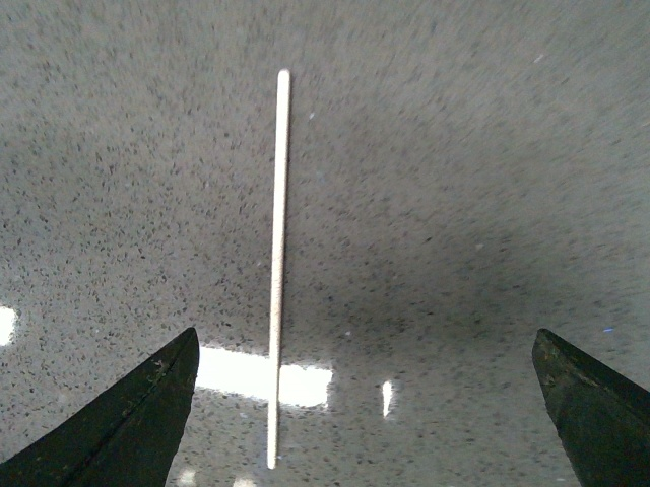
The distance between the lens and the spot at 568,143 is 23.2 cm.
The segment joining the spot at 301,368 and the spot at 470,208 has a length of 13.3 cm.
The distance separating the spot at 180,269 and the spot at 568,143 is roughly 23.7 cm.
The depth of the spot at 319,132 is 23.9 cm.
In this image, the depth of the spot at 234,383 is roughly 23.0 cm.
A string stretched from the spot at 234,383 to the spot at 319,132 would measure 15.4 cm.
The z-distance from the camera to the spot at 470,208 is 23.1 cm.
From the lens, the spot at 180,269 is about 23.7 cm away.
